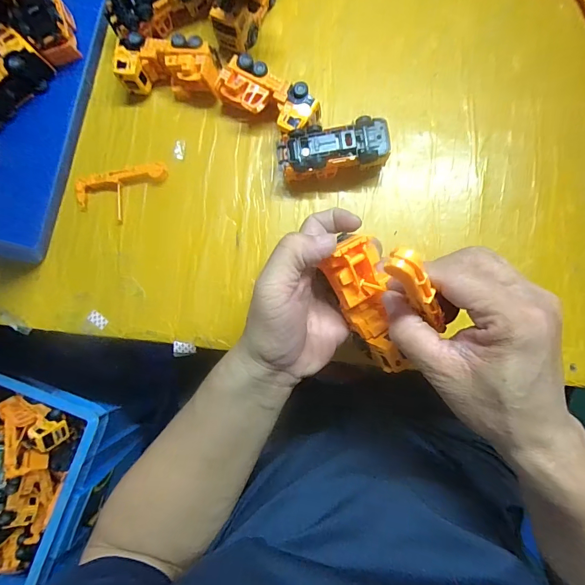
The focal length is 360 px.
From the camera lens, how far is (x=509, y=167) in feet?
1.186

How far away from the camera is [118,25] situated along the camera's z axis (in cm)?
37.4

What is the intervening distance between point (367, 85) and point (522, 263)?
9.34 inches

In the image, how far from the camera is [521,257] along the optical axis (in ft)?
1.144

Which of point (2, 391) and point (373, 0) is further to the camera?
point (2, 391)

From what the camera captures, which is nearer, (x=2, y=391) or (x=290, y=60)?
(x=290, y=60)

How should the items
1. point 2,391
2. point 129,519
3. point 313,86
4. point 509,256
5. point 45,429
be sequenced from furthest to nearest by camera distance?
point 2,391 → point 45,429 → point 313,86 → point 509,256 → point 129,519

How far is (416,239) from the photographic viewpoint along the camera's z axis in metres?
0.362

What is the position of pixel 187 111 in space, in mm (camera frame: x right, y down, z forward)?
(-114, -195, 393)

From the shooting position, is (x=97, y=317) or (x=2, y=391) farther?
(x=2, y=391)

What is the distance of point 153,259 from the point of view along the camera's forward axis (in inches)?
15.16

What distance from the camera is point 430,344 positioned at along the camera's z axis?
217 mm

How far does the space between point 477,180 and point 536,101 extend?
4.00 inches

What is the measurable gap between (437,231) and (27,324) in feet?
1.422

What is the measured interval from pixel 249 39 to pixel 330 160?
17.0 cm

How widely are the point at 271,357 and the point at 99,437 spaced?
44.0cm

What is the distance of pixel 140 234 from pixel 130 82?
15.6 cm

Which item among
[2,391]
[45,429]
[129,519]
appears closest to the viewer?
[129,519]

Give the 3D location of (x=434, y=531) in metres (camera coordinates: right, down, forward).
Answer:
(0.106, 0.179, 0.273)

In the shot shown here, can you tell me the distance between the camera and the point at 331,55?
38.7 cm

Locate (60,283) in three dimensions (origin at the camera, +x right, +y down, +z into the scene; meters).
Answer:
(-0.247, -0.010, 0.387)

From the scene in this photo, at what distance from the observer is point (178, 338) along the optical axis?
0.376m

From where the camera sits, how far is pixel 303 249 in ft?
0.749
